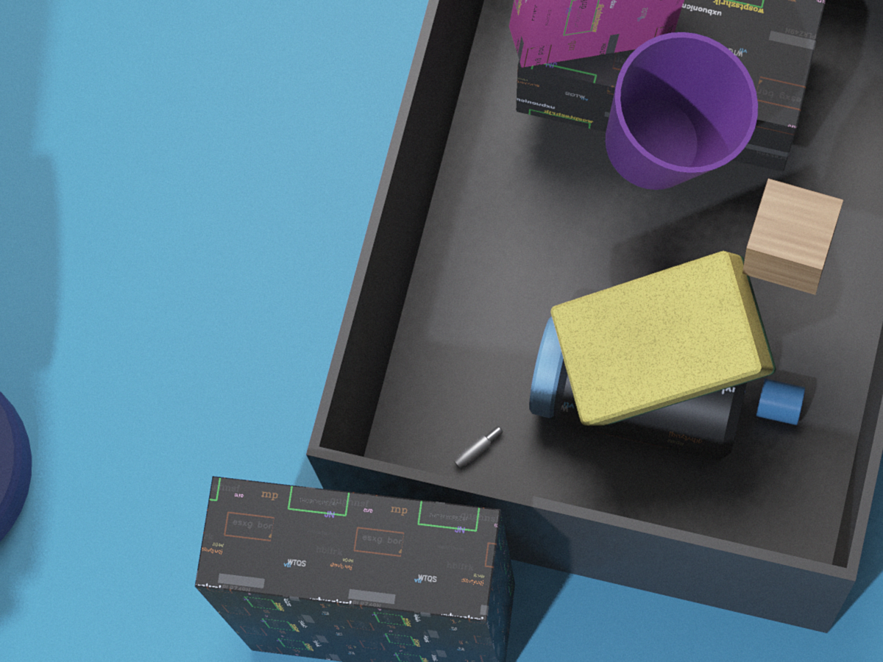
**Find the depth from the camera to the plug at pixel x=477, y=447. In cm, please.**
148

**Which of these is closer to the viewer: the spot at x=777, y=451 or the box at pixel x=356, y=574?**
box at pixel x=356, y=574

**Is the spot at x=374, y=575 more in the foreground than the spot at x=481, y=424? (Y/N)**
Y

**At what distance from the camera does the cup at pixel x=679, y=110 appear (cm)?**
143

